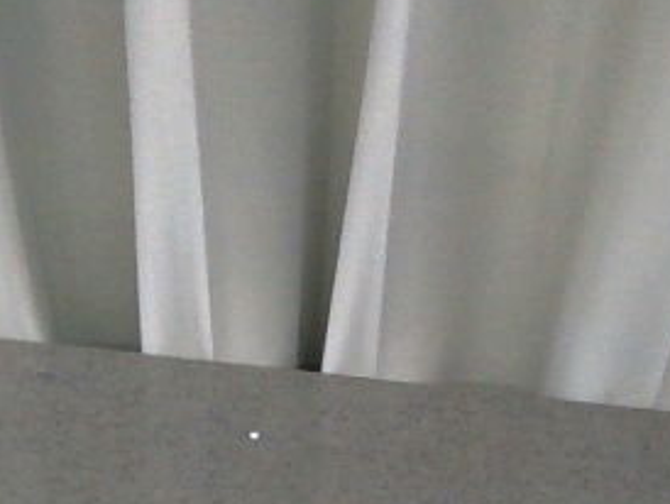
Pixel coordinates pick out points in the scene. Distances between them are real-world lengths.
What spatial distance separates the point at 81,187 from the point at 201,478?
0.215 metres

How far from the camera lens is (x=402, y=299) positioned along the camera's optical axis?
629 mm

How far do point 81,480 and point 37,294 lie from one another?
0.173m

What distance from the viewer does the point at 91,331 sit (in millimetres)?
698

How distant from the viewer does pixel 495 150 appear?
60.4 cm

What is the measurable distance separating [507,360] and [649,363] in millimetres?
96

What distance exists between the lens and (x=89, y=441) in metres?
0.578

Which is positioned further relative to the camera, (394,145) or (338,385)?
(338,385)

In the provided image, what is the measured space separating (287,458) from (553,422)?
18.2 centimetres

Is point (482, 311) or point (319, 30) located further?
point (482, 311)

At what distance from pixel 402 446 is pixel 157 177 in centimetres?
22.2

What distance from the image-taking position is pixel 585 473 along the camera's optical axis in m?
0.584

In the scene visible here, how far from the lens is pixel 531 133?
613mm

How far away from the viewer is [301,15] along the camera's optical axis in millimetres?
571

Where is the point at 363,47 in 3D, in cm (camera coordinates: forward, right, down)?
(57.4, 1.6, -11.4)

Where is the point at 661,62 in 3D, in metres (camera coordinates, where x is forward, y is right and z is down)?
(0.560, 0.180, -0.103)

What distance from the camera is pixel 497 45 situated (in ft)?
1.863

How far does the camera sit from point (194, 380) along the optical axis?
0.643m

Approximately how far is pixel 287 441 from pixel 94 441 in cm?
11.7

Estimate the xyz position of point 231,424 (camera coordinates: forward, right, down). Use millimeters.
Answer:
(603, -65, 108)
